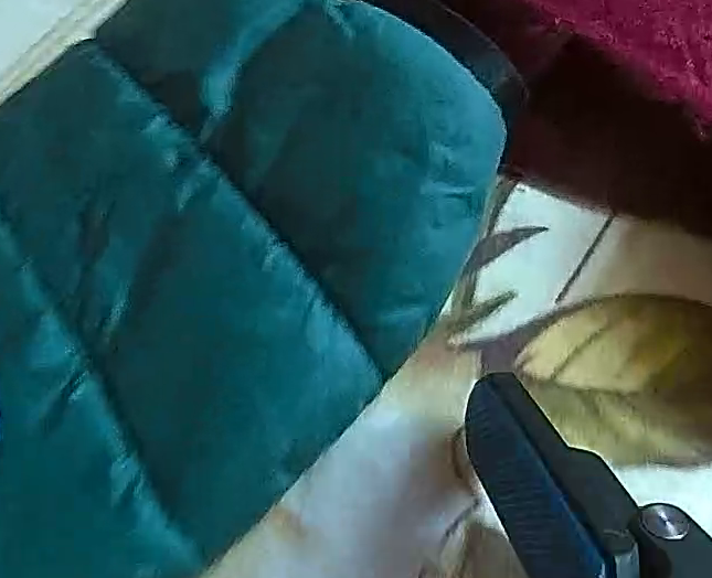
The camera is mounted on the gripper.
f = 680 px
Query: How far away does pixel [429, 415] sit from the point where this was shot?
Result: Maybe 13.8 centimetres.
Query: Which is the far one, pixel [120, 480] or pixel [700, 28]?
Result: I'd go with pixel [700, 28].
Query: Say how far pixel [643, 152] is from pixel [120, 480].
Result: Around 13.3 centimetres, point to point.
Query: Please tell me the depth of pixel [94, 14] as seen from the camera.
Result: The camera is 21.9 centimetres from pixel [94, 14].
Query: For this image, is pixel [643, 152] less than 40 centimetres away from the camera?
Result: Yes
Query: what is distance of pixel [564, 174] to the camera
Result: 15.6 centimetres.
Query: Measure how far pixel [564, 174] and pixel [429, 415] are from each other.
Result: ~6.5 centimetres
